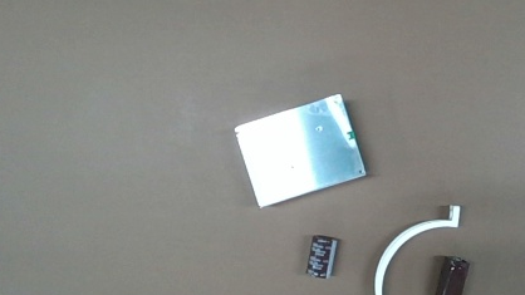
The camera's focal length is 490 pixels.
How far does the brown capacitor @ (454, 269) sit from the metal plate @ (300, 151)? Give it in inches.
Measured in 3D, the distance from the metal plate @ (300, 151) to the brown capacitor @ (454, 269) is 9 in.

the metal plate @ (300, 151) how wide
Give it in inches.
In reality, the metal plate @ (300, 151) is 5 in wide.

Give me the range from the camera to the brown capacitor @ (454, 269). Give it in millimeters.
From the lens, the brown capacitor @ (454, 269) is about 568 mm away.

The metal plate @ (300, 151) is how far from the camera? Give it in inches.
In camera coordinates, the metal plate @ (300, 151) has a depth of 22 in.

